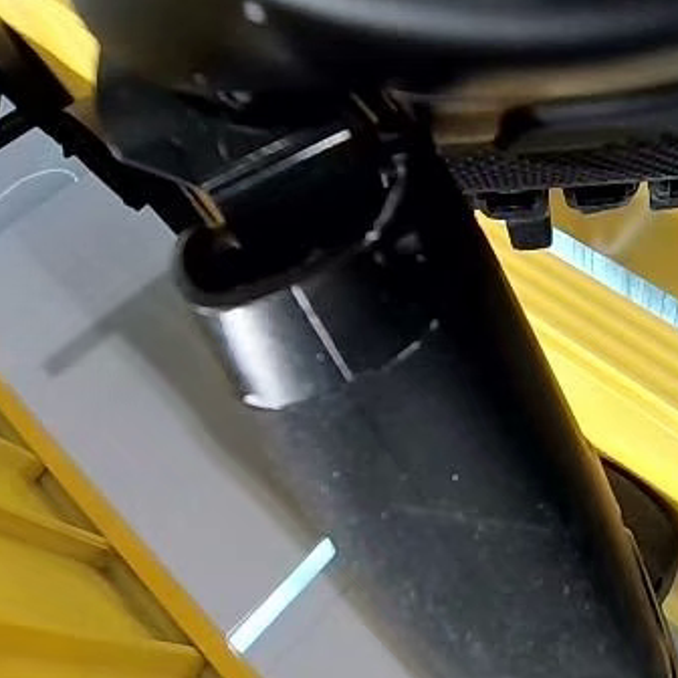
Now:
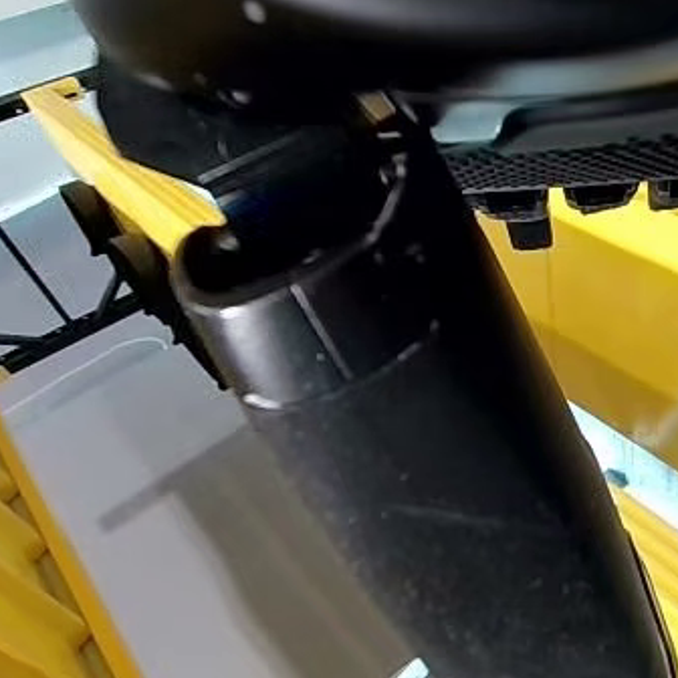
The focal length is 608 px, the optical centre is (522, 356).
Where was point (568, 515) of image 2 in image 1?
on the gripper
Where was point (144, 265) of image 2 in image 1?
[7, 57]
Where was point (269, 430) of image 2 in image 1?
on the gripper
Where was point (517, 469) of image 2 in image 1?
on the gripper
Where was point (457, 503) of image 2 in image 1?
on the gripper
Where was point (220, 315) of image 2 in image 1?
on the gripper
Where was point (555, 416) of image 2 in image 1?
on the gripper
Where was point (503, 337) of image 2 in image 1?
on the gripper
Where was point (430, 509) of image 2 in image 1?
on the gripper
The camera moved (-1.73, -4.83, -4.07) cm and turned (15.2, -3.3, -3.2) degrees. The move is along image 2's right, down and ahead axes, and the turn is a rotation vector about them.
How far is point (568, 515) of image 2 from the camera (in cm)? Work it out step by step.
Match in image 1: it moves with the camera, so can't triangulate
Depth ≈ 7.3 cm
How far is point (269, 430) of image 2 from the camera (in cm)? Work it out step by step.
Match in image 1: it moves with the camera, so can't triangulate
Depth ≈ 6.2 cm
